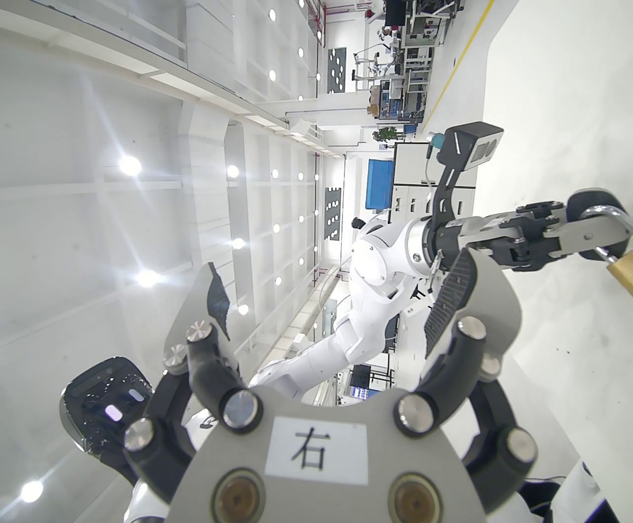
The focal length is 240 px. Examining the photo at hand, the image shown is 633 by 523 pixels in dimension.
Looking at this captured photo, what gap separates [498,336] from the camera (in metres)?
0.09

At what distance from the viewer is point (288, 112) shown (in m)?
5.66

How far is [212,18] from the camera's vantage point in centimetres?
382.8

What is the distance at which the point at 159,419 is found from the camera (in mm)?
79

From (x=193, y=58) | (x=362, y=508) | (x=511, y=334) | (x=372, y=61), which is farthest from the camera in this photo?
(x=372, y=61)

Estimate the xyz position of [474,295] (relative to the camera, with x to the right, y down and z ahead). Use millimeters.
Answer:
(60, 18, 96)

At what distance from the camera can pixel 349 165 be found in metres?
7.65

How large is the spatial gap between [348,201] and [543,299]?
24.994ft

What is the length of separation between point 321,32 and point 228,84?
4826 mm

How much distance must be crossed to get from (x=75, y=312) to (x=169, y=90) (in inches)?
128.29

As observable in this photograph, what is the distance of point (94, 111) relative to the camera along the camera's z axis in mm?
2644

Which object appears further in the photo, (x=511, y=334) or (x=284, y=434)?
(x=511, y=334)

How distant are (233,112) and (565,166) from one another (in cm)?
527.6

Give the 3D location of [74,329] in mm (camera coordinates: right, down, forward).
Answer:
(-3160, 997, 2711)

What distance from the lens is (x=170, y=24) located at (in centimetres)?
345.1

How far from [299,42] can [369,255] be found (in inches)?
339.34

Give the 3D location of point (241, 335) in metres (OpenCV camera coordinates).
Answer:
(-1.996, 2.021, 5.599)

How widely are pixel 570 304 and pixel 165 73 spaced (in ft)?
13.79

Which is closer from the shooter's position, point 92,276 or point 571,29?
point 571,29

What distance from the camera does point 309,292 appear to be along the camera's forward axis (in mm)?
8154

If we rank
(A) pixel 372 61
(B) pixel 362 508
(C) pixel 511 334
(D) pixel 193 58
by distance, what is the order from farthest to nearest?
(A) pixel 372 61 > (D) pixel 193 58 > (C) pixel 511 334 > (B) pixel 362 508

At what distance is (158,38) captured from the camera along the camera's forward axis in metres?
3.23

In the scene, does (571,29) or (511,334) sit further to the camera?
(571,29)
